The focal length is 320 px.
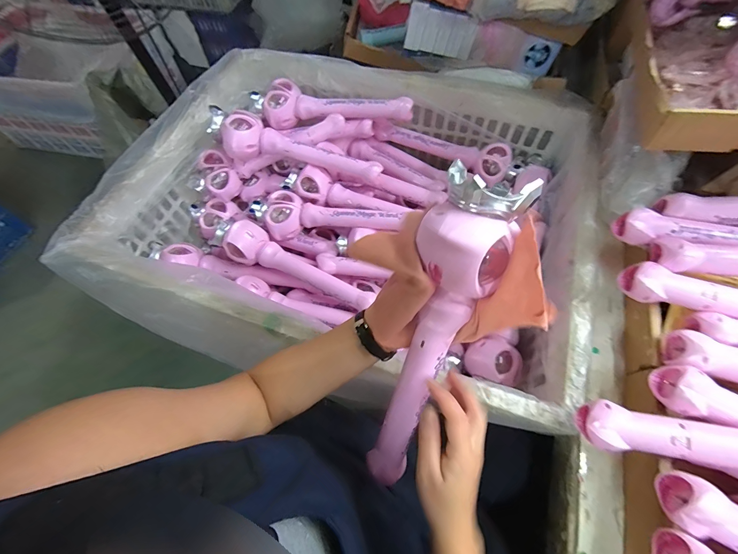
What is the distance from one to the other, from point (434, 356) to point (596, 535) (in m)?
0.285

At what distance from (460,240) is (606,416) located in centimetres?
27.0

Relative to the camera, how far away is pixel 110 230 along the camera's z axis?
1.867ft

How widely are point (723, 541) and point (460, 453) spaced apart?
0.802 feet

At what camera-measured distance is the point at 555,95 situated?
0.664m

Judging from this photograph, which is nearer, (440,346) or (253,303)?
(440,346)

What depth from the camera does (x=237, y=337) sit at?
499 mm

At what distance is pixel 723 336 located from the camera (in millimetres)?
368

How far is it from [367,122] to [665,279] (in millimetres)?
629

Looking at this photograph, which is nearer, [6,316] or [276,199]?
[276,199]

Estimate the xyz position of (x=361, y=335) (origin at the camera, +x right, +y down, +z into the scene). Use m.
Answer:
(-0.008, 0.062, 0.343)

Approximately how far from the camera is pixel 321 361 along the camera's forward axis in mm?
361

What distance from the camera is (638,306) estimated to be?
435 mm

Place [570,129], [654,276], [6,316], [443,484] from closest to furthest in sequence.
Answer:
[443,484]
[654,276]
[570,129]
[6,316]

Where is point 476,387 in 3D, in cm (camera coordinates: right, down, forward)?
(13.7, 14.2, 40.6)

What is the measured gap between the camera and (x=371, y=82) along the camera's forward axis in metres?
0.743

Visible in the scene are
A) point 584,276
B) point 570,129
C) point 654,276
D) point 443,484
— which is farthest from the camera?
point 570,129

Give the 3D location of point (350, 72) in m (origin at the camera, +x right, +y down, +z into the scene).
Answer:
(-0.043, -0.473, 0.736)

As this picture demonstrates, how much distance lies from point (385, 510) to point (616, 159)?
60.9 cm

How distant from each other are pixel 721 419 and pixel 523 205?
326mm

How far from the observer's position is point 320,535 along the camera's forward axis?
255 millimetres

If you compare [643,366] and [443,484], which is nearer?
[443,484]

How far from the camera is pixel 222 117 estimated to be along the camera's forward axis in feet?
2.109
